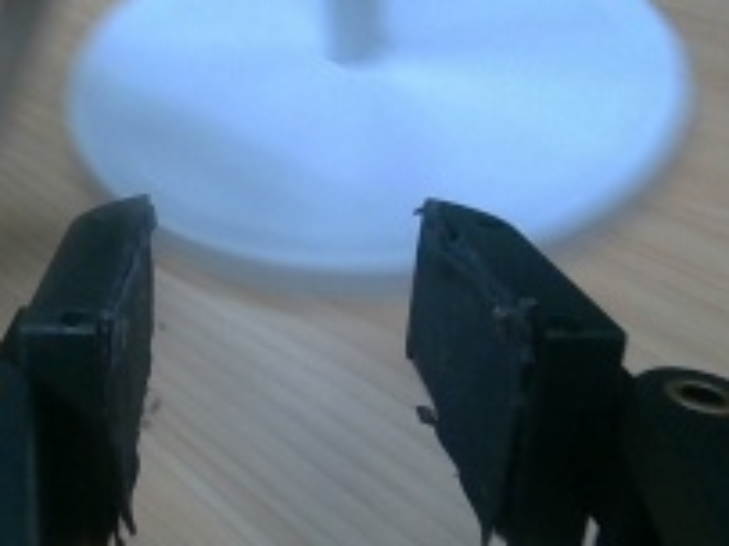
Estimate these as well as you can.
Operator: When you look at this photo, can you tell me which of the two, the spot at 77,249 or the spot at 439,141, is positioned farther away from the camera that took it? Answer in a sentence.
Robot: As for the spot at 77,249 and the spot at 439,141, the farther away is the spot at 439,141.
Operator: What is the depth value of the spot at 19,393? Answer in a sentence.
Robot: The estimated depth of the spot at 19,393 from the camera is 6.8 cm.
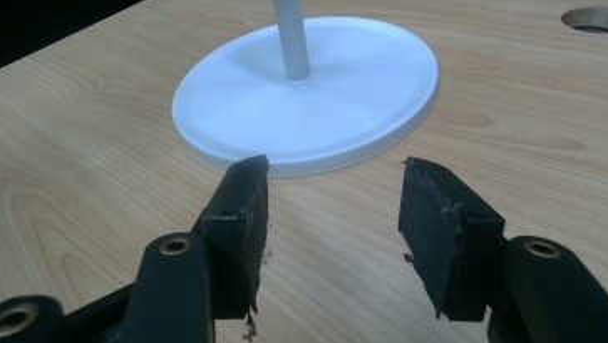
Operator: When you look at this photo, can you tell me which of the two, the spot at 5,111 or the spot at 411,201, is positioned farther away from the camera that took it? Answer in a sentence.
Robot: As for the spot at 5,111 and the spot at 411,201, the farther away is the spot at 5,111.
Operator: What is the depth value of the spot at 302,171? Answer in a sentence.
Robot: The estimated depth of the spot at 302,171 from the camera is 22.0 cm.
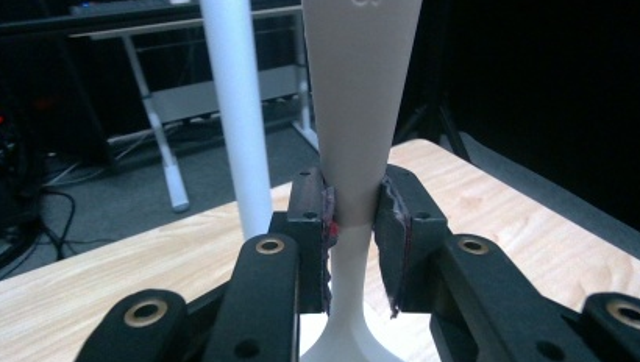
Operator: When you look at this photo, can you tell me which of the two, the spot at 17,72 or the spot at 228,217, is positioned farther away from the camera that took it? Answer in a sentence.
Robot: As for the spot at 17,72 and the spot at 228,217, the farther away is the spot at 17,72.
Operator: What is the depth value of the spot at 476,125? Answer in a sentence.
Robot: The estimated depth of the spot at 476,125 from the camera is 161.7 cm.
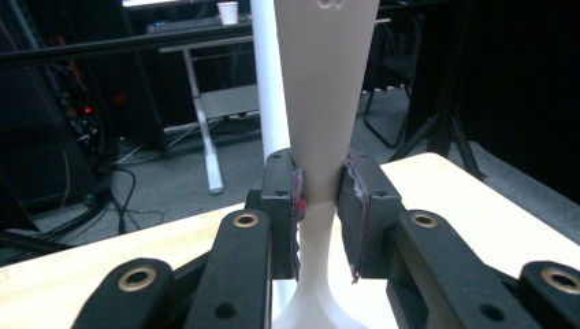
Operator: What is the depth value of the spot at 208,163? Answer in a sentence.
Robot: The estimated depth of the spot at 208,163 from the camera is 159.9 cm.
